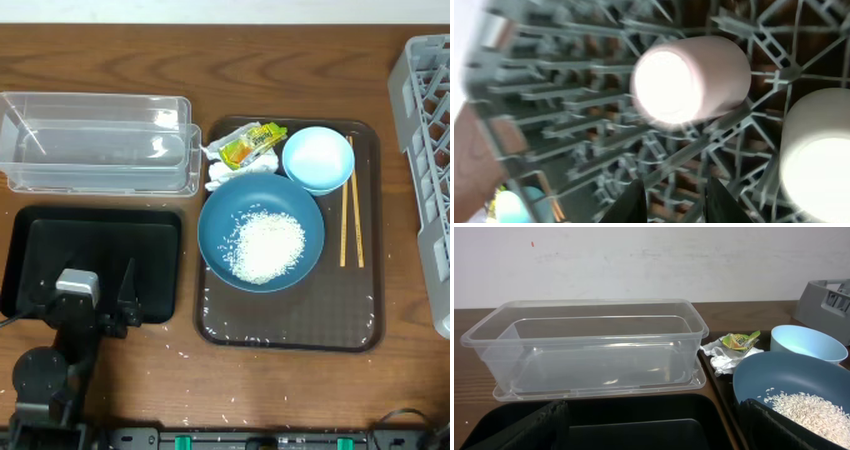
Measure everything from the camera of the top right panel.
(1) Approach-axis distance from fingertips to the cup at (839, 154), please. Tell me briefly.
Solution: About 1.5 in.
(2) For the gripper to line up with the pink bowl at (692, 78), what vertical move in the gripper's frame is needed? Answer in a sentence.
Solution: Shift 0.7 in up to line up.
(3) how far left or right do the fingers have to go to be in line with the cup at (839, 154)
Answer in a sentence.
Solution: It comes to 3.4 in to the right.
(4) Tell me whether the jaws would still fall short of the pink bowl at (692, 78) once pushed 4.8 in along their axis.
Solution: No
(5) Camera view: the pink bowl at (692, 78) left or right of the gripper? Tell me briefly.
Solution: My answer: right.
